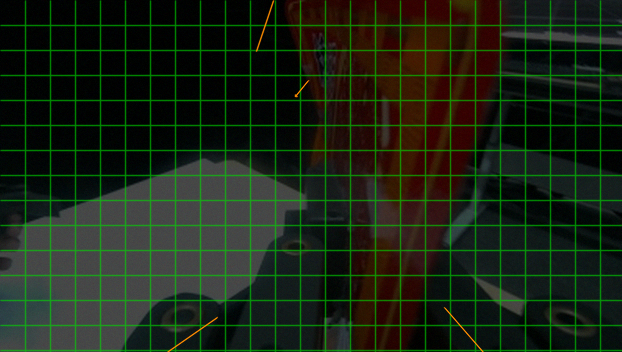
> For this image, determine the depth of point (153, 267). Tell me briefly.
Point (153, 267) sits about 526 mm away.
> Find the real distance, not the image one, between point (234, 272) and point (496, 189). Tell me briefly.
roughly 1843 mm
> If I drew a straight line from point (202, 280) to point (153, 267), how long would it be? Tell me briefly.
approx 84 mm
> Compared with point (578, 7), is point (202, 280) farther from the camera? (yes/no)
no
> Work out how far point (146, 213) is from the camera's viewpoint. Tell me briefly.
About 645 mm from the camera.
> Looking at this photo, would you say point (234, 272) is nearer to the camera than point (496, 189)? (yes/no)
yes
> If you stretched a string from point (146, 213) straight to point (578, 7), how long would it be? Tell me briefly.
About 1556 mm, straight-line.
